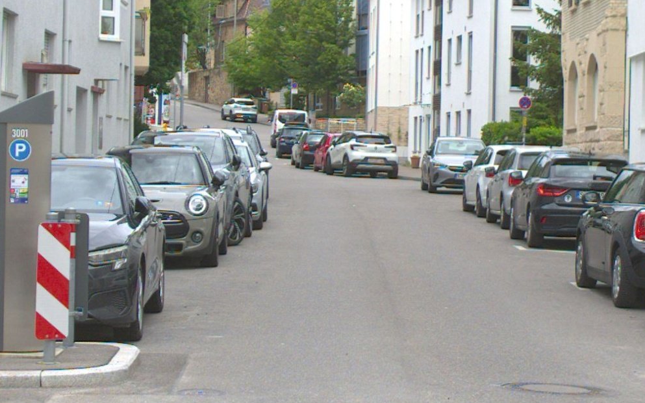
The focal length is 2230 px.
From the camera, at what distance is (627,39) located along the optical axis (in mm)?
51896

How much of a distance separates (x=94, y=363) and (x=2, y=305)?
2.29 metres

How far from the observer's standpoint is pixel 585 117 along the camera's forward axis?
59.9 m

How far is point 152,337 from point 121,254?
29.5 inches

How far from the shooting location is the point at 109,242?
571 inches

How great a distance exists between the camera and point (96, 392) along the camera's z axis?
1386 cm

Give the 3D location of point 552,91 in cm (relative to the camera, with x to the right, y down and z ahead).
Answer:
(755, -357, 7336)

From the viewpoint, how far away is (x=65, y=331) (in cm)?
1433

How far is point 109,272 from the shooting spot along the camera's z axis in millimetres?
14478

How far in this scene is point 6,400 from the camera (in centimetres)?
1364

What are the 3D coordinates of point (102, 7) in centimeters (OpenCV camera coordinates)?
(-452, -396, 4573)

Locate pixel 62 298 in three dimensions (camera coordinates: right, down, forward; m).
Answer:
(-1.68, 0.62, 14.32)

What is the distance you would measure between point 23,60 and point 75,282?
2237 cm

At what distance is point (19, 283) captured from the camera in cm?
1617

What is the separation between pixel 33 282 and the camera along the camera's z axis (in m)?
14.6

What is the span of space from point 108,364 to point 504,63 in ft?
210
